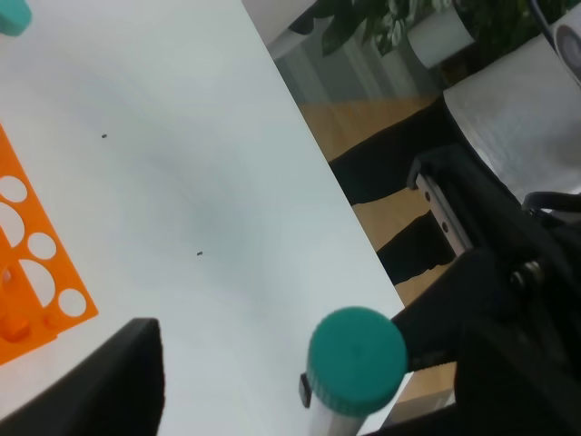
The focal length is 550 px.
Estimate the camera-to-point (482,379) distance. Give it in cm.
Its depth is about 10.8cm.

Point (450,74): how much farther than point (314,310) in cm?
by 292.2cm

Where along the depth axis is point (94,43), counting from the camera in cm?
Looks like 46.1cm.

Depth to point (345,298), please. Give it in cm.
60.2cm, roughly.

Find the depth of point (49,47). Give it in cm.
Roughly 42.0cm.

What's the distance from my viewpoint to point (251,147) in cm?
Roughly 58.0cm.

